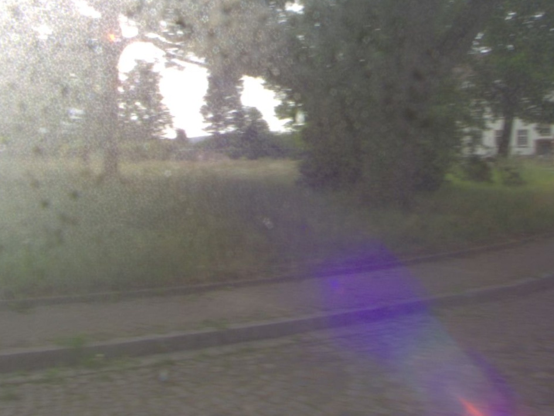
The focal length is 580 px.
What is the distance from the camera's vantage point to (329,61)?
1403 cm

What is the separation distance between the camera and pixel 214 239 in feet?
26.5

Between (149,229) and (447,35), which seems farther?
(447,35)

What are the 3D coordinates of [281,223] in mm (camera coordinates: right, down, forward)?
(76, 248, 10191)

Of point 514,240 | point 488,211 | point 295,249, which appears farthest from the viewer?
point 488,211

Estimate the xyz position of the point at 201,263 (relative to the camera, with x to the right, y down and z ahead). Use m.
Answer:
(-0.96, 0.67, 7.33)

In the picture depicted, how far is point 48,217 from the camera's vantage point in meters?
10.2

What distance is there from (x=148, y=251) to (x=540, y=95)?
3462 cm

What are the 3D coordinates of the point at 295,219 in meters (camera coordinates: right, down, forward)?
(0.31, 0.18, 9.96)

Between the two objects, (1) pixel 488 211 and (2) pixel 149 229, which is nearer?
(2) pixel 149 229

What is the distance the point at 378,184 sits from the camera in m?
12.3

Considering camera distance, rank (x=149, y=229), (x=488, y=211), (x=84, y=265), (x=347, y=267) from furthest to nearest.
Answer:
(x=488, y=211), (x=149, y=229), (x=347, y=267), (x=84, y=265)

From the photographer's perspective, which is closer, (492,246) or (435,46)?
(492,246)

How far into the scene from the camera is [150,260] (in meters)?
6.98

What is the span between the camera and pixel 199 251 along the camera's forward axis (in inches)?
298

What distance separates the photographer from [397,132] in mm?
12077

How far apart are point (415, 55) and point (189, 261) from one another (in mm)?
7062

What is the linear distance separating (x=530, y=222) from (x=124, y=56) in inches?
609

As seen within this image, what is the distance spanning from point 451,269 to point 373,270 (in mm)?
1048

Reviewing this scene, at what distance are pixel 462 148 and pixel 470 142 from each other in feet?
1.65

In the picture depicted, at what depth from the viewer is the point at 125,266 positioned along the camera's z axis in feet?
22.0

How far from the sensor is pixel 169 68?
2628 centimetres

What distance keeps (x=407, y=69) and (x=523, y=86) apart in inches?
1096
